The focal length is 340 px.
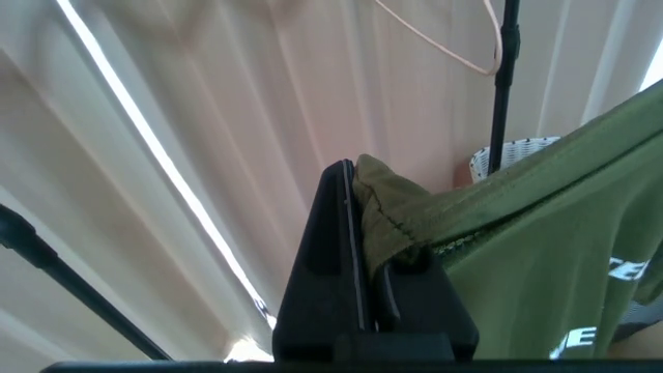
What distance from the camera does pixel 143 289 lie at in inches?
30.06

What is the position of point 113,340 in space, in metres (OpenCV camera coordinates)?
(-0.523, 0.385, 0.828)

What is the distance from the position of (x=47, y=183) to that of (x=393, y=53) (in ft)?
2.188

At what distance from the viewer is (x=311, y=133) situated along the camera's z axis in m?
0.725

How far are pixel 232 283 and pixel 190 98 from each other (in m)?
0.469

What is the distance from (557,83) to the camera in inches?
36.43

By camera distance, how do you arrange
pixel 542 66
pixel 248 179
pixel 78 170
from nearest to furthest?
pixel 78 170
pixel 248 179
pixel 542 66

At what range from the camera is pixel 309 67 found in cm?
63.4

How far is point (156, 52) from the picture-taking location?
52.1 cm

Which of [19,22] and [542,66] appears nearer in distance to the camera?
[19,22]

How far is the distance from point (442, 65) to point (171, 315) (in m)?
0.873

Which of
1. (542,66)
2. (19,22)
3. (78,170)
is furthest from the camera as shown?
(542,66)

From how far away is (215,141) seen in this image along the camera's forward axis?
2.136 feet

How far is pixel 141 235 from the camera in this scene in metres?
0.721

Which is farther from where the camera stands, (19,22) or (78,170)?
(78,170)

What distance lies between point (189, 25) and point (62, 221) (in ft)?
1.337

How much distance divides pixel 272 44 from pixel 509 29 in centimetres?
37.1

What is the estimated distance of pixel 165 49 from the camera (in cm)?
53.2

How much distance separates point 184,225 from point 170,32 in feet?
1.197

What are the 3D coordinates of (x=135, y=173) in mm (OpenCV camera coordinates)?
(-344, -18, 610)

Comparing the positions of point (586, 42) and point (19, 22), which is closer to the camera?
point (19, 22)

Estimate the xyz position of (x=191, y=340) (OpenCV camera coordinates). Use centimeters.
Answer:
(-37.0, 42.7, 92.1)

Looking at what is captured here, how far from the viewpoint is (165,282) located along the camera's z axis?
802 mm
